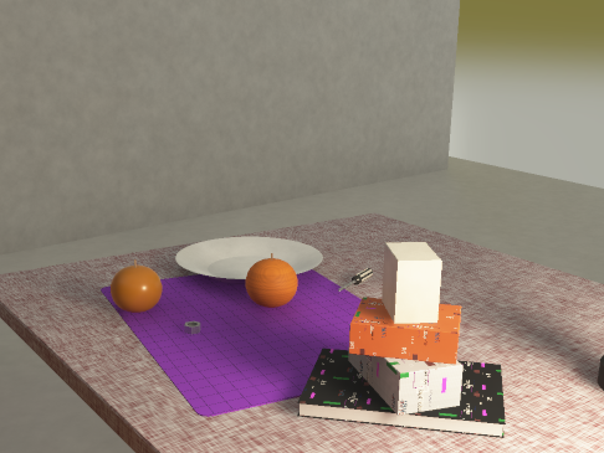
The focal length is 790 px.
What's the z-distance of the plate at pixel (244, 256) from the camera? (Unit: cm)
Looks like 134.7 cm.
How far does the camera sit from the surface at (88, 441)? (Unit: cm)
About 216.5 cm.
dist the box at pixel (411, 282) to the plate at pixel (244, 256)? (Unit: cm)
Looks like 59.4 cm.
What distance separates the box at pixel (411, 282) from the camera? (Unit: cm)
79.1 cm, roughly.
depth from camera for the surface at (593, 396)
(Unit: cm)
Roughly 86.3 cm from the viewpoint.
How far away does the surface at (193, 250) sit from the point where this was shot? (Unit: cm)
132.1 cm, roughly.
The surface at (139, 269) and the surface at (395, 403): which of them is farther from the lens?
The surface at (139, 269) is further away.
